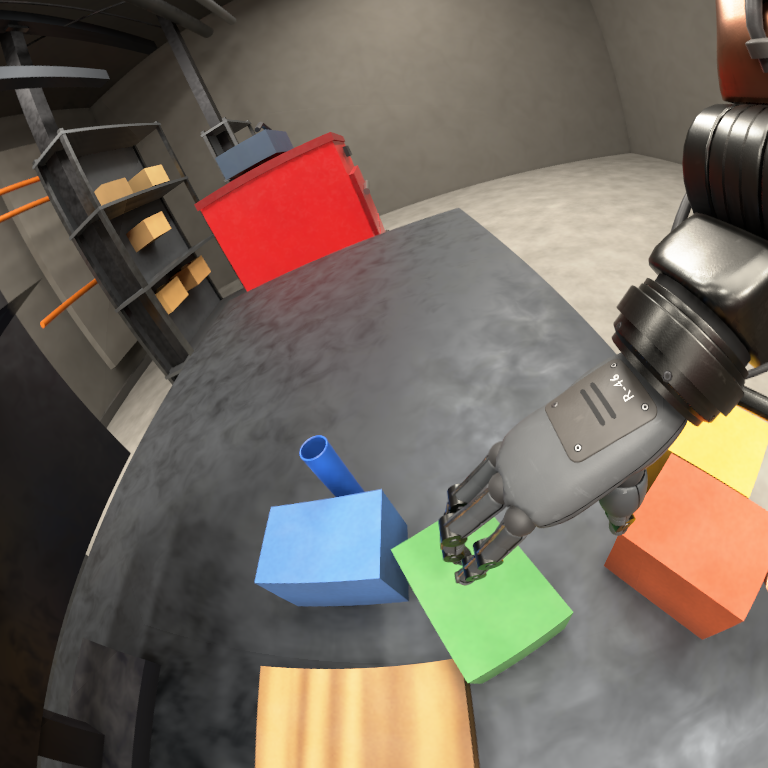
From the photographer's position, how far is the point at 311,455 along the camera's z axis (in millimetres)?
366

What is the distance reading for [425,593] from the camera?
23.7 cm

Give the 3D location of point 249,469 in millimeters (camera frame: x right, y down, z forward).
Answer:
(-222, 141, 547)

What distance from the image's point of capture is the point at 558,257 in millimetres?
2344

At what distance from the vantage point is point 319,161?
1320mm

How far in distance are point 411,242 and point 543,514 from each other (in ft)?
3.609

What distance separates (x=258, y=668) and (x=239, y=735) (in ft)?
0.294

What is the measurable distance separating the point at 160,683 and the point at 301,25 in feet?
21.344

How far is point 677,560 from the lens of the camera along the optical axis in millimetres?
171

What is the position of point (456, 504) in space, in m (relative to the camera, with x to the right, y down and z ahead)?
(0.037, 0.061, 0.172)

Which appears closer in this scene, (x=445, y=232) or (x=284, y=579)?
(x=284, y=579)

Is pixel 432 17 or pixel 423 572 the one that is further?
pixel 432 17

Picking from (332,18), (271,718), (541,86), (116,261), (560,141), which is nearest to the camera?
(271,718)

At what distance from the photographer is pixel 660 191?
9.034ft

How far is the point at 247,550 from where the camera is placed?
421 mm

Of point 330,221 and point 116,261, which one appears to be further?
point 116,261

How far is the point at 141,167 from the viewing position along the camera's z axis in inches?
110.52

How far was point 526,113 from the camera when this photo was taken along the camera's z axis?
4217 millimetres

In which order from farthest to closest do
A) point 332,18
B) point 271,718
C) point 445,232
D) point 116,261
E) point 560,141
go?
point 560,141
point 332,18
point 116,261
point 445,232
point 271,718

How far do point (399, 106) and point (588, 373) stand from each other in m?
5.849

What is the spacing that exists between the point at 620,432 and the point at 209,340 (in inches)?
49.49

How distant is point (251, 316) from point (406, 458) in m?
0.896

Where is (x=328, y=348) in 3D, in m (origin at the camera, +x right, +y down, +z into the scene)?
(-0.118, -0.076, 0.749)
